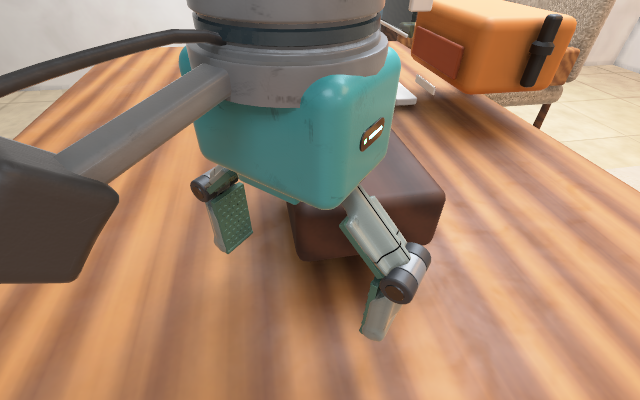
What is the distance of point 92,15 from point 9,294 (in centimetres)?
295.0

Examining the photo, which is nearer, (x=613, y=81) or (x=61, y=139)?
(x=61, y=139)

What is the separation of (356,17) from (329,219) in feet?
0.405

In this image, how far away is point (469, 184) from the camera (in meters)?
0.346

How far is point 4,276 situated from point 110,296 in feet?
0.644

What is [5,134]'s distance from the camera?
6.629ft

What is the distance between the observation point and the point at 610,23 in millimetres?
3246

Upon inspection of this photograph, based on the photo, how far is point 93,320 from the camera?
0.703 feet

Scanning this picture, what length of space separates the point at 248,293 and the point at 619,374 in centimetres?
23.6

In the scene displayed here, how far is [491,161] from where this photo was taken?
15.12 inches

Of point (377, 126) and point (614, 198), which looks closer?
point (377, 126)

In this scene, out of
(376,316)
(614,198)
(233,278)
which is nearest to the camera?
(376,316)

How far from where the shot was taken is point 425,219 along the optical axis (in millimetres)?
215

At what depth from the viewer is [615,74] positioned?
10.748ft

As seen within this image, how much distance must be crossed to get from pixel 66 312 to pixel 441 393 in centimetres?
24.4

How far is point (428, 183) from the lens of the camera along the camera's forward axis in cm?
21.3

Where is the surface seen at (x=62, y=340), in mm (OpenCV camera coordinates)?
(-161, 88, 203)

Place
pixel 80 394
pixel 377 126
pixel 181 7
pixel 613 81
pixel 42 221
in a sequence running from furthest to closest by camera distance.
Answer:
pixel 613 81 → pixel 181 7 → pixel 80 394 → pixel 377 126 → pixel 42 221

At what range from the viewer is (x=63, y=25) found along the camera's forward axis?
2379 mm

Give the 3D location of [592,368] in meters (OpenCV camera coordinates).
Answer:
(0.165, 0.102, 0.197)

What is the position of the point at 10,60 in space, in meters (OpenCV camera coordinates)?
(-2.324, -1.047, 2.443)

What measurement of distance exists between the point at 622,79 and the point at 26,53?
16.994 feet
